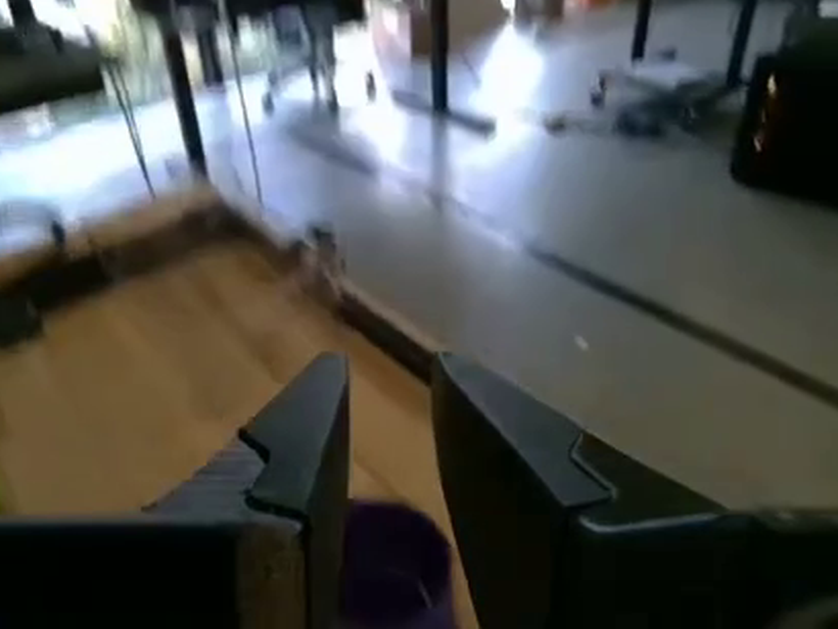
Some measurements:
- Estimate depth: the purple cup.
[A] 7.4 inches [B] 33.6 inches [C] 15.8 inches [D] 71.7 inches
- C
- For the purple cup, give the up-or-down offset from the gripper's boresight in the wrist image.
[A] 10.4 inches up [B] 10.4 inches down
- B
